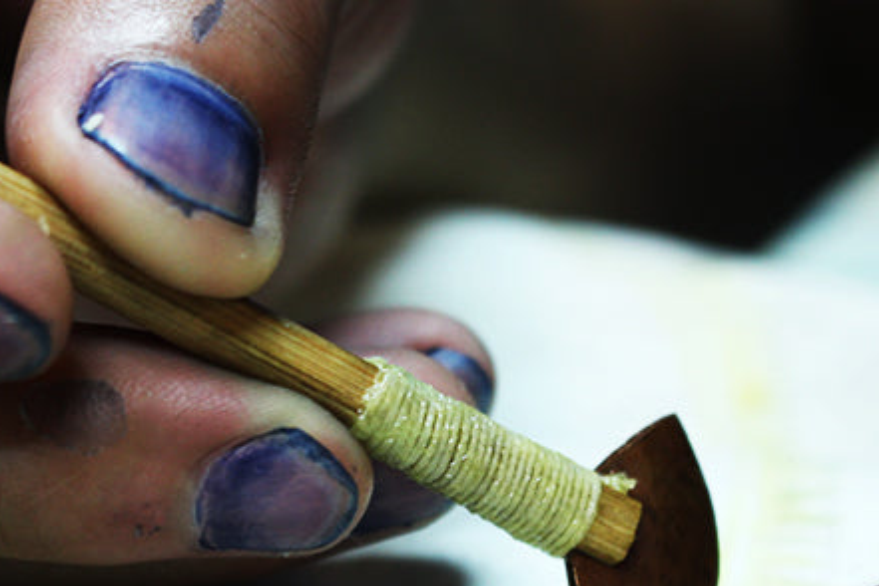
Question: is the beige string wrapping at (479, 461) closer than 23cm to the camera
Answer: yes

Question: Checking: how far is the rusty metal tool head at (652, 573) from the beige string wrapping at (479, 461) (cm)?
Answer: 1.6cm

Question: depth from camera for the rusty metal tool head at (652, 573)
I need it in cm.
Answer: 14.5cm

